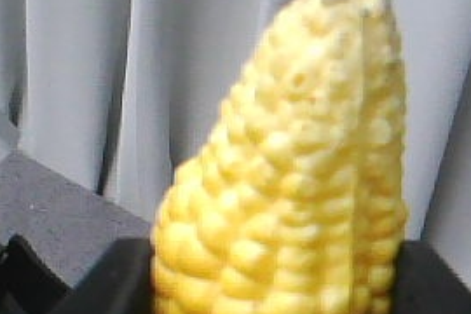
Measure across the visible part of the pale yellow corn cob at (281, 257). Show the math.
Physical span ≈ 2.9 cm
Edge pixels: (156, 251), (391, 263)
Apparent span = √((391 - 156)² + (263 - 251)²) = 235 px
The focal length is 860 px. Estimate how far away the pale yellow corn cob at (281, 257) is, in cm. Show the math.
Distance = focal length · physical span / apparent span = 860 · 2.9 / 235 = 10.6 cm
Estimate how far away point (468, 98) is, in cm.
64.3
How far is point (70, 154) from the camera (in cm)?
90.5
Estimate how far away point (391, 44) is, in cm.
10.5
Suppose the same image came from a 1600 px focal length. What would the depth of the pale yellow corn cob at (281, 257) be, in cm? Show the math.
Distance = focal length · physical span / apparent span = 1600 · 2.9 / 235 = 19.7 cm
